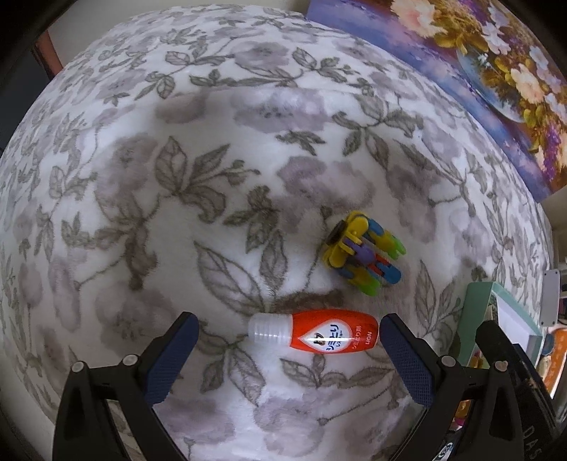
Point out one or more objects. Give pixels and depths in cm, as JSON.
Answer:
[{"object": "bottle", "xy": [315, 336], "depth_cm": 10.8}]

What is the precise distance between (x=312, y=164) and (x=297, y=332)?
4.31 inches

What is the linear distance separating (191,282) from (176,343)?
4.6cm

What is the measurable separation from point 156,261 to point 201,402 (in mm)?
97

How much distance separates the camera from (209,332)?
118 mm

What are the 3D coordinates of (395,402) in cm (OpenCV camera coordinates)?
(8.6, 12.1, 12.5)

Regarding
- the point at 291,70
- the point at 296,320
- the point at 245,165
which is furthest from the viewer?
the point at 291,70

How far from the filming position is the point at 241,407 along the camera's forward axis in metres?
0.112

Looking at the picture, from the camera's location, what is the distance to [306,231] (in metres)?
0.135

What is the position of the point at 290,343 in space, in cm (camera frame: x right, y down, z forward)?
(0.2, 5.0, 10.9)

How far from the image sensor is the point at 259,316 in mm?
114

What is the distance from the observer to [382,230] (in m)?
0.111

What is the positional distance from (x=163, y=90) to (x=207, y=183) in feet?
0.407

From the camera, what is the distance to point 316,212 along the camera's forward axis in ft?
0.453

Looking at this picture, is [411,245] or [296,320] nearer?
[296,320]

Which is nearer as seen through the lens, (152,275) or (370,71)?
(152,275)

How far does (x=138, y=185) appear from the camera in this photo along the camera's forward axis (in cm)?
12.3

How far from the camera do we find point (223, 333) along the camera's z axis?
0.119 metres
